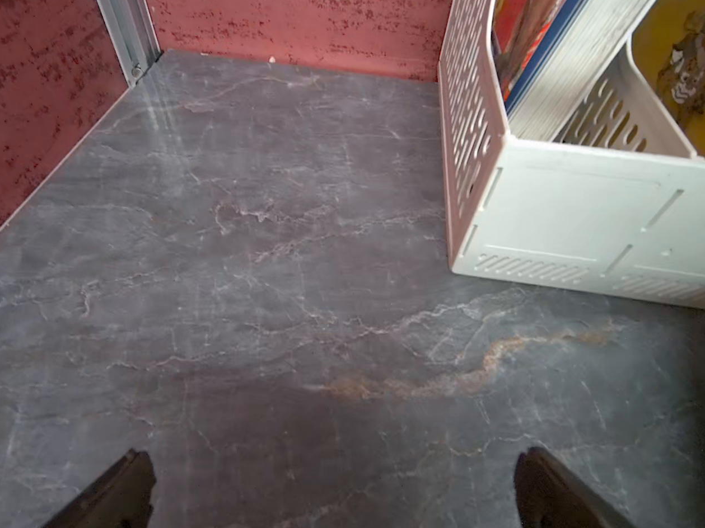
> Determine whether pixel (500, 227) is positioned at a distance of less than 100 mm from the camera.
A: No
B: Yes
A
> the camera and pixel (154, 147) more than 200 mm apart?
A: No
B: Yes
B
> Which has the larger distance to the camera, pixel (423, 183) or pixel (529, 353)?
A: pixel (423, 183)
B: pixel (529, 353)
A
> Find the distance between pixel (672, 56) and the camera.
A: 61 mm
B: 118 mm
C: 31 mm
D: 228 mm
D
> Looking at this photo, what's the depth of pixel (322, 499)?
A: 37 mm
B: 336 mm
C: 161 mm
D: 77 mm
C
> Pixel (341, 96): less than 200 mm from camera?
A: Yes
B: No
B
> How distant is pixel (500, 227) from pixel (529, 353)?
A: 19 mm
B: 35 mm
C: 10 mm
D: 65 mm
D
